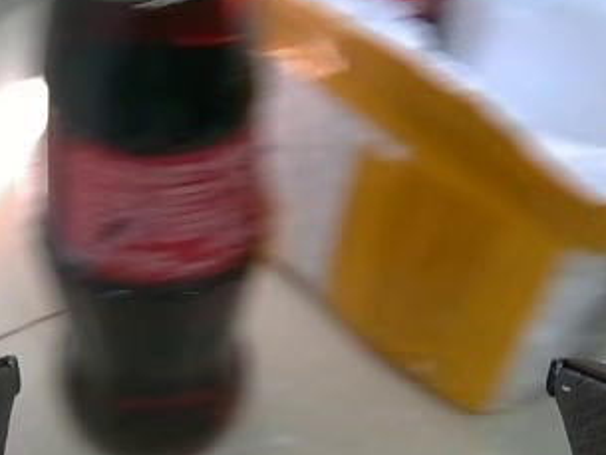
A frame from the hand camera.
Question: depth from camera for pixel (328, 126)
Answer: approximately 23.8 cm

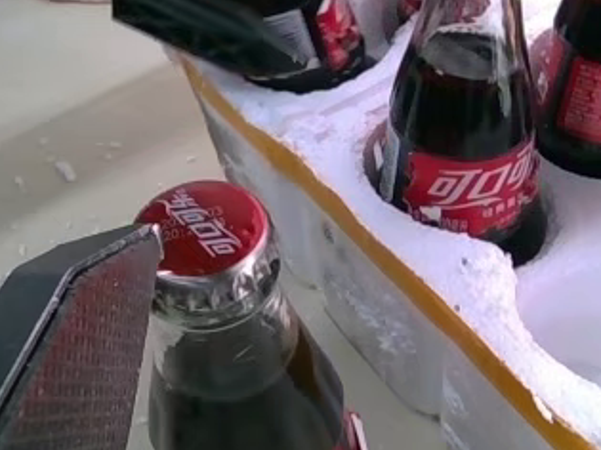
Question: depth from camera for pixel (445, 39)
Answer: approximately 21.0 cm

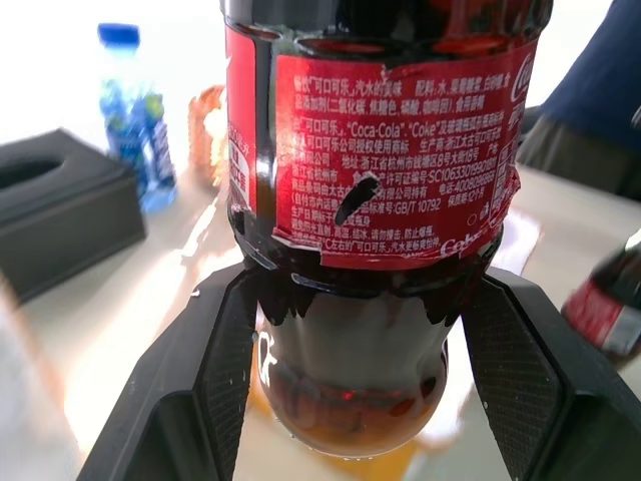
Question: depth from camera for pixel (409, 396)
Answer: approximately 9.3 cm

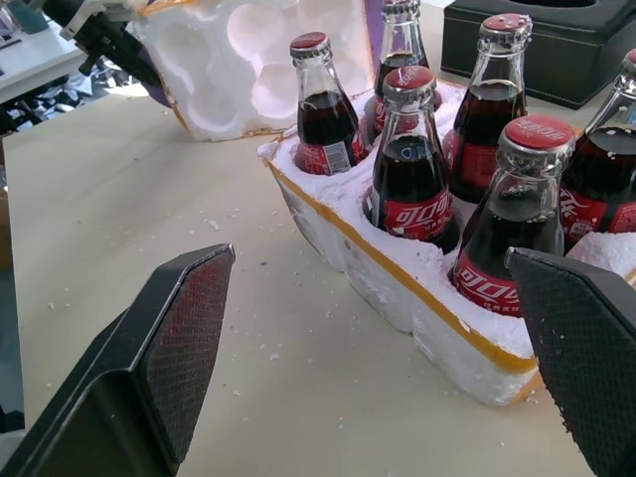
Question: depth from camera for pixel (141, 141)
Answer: approximately 58.0 cm

